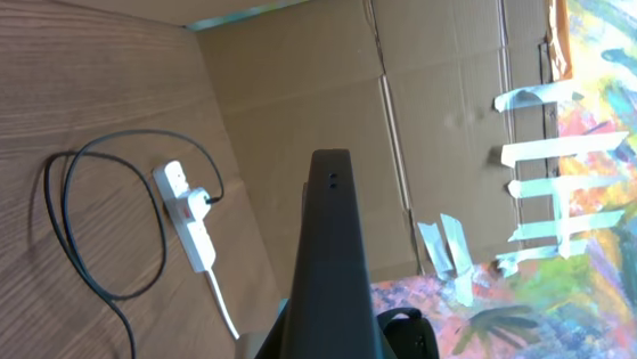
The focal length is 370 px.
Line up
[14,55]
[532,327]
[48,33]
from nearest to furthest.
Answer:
1. [14,55]
2. [48,33]
3. [532,327]

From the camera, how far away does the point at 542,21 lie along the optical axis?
869 millimetres

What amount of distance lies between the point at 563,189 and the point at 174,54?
1.05 metres

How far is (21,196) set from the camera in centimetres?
39.0

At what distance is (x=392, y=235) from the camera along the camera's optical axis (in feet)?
3.53

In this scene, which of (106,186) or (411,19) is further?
(411,19)

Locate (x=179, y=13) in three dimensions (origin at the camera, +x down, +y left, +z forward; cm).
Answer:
(-32.7, 27.3, 74.1)

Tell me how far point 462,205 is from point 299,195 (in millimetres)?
463

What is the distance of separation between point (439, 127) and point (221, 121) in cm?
57.6

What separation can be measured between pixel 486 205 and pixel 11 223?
101.4 cm

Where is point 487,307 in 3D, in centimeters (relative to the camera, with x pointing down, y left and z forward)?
(40.1, -53.1, 113.2)

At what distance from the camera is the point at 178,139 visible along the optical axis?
74.3 centimetres

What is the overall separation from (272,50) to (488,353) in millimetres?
1154

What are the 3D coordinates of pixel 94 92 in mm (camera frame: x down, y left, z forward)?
(-122, 317, 535)

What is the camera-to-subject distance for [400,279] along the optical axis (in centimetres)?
112.4

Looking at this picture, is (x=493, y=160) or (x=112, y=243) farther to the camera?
(x=493, y=160)

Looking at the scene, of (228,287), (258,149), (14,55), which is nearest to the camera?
(14,55)

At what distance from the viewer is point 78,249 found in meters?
0.44

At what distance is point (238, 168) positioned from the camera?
1044mm

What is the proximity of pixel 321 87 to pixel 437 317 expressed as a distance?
79.7 cm

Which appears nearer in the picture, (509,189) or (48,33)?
(48,33)

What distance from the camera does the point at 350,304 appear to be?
3.04 inches

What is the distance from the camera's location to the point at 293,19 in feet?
3.01
